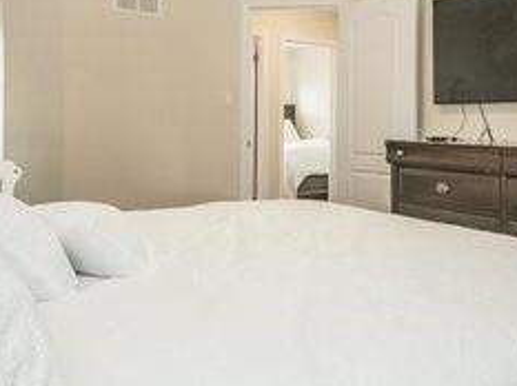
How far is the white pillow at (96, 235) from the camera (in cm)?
154.5
